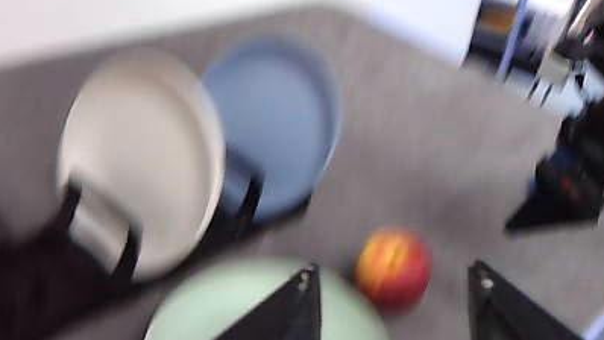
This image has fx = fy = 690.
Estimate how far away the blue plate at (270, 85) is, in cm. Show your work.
Physical span ≈ 19.1 cm
Opposite edges: (263, 35), (289, 210)
Span in the image = √((289 - 263)² + (210 - 35)²) = 177 px
Distance from the camera = focal length × physical span / span in the image = 690 × 19.1 / 177 = 74.5 cm
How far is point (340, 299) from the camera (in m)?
0.652
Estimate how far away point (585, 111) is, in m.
0.593
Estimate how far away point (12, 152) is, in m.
0.758
